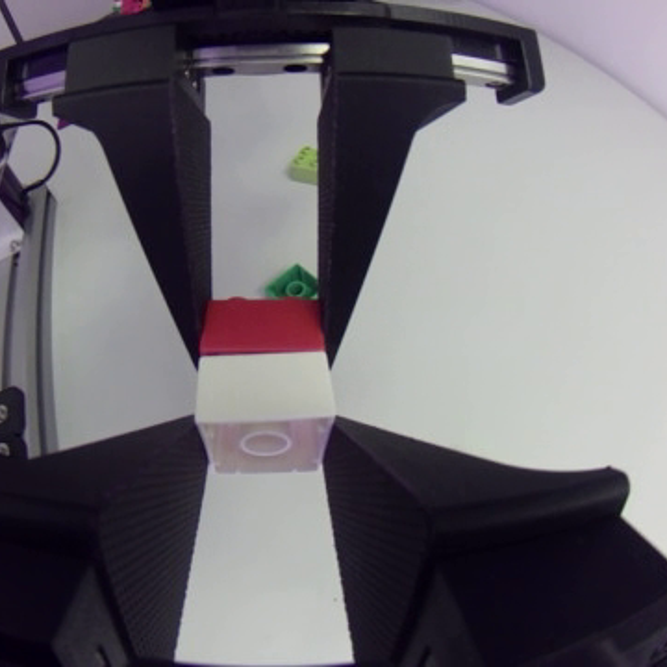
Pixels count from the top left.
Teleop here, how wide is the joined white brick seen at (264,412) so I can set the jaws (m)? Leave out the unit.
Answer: 0.034
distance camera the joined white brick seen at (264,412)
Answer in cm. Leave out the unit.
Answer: 10.2
